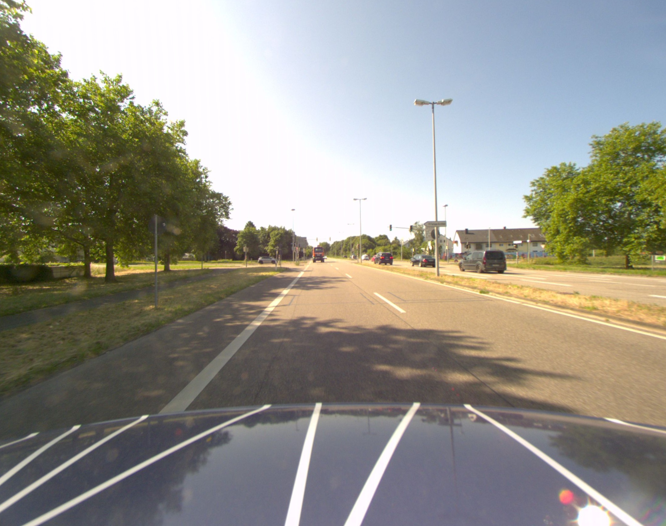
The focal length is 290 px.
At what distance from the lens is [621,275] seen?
21.7 meters

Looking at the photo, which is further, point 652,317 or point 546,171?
point 546,171

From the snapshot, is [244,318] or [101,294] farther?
[101,294]

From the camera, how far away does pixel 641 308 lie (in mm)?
8354

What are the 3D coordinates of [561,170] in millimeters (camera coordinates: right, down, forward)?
(27351, -11220, 36438)

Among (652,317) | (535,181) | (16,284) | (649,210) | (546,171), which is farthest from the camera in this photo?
(535,181)

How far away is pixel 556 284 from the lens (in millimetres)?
14758

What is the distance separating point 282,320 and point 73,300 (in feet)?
34.4

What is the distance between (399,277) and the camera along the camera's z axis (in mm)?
19533

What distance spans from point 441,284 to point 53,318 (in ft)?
49.6

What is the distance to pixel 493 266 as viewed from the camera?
21.1 metres

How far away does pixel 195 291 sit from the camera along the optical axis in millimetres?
13871

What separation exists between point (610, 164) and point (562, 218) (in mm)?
7765

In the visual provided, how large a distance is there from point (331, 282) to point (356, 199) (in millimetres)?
30787

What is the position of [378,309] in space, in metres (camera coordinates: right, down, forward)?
(1.30, 1.38, 8.81)

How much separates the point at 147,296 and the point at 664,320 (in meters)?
17.1

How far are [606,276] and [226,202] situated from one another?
125 feet

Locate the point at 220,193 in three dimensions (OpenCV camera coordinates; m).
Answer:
(-14.84, -9.08, 36.92)

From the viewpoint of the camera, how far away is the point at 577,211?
33463mm

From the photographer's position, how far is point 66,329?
6917 millimetres

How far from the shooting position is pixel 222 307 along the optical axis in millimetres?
9905

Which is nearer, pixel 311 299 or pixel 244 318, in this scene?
pixel 244 318

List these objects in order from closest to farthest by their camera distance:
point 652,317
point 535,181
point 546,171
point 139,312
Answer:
1. point 652,317
2. point 139,312
3. point 546,171
4. point 535,181
